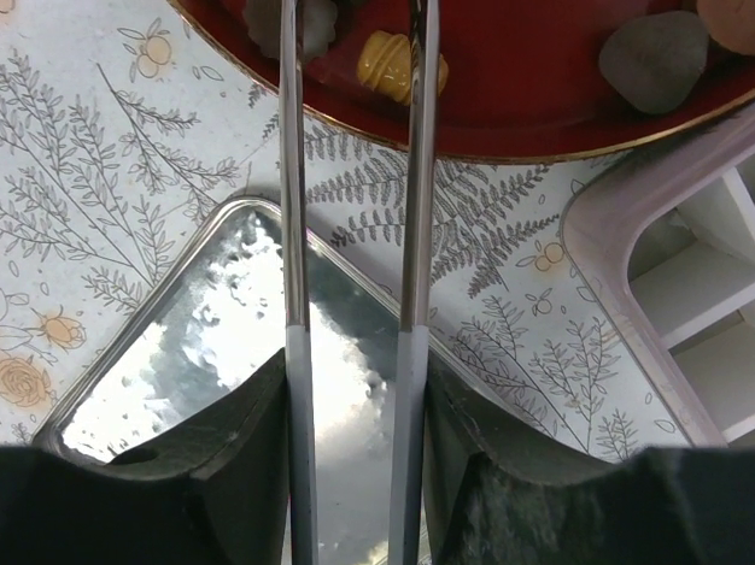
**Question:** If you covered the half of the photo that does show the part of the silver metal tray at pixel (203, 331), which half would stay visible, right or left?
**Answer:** right

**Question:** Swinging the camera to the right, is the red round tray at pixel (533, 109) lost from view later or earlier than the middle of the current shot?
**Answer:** later

